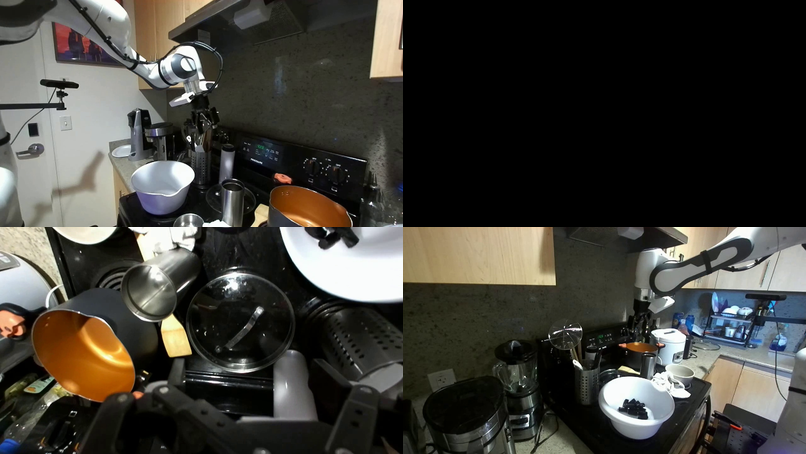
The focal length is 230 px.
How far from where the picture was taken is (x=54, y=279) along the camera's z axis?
58.8cm

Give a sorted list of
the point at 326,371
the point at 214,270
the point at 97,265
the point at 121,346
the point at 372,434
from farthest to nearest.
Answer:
the point at 121,346
the point at 97,265
the point at 214,270
the point at 326,371
the point at 372,434

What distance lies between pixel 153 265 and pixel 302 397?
0.32 meters

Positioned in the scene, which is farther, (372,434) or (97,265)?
(97,265)

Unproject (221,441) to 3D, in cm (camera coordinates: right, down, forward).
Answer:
(0.6, 3.3, 7.6)

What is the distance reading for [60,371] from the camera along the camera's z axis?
20.51 inches

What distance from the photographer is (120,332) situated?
0.41 meters

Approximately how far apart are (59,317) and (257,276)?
420 mm

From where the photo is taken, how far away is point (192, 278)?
16.62 inches

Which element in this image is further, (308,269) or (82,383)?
(82,383)

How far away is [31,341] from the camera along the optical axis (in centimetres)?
46.8

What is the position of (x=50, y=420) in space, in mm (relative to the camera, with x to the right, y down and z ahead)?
(-316, 165, 480)

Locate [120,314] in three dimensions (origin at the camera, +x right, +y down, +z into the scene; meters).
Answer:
(-0.156, -0.049, 0.437)

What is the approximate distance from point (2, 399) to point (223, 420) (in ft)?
2.59

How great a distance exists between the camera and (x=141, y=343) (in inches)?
18.28

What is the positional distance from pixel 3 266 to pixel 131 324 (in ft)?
1.07

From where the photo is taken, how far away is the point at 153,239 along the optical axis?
15.00 inches

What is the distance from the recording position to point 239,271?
0.45 m

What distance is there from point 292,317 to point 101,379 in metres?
0.47

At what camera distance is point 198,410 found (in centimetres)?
9.2

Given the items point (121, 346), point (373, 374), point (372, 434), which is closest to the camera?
point (372, 434)

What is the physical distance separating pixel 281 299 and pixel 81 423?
483mm

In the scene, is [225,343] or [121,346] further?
[121,346]
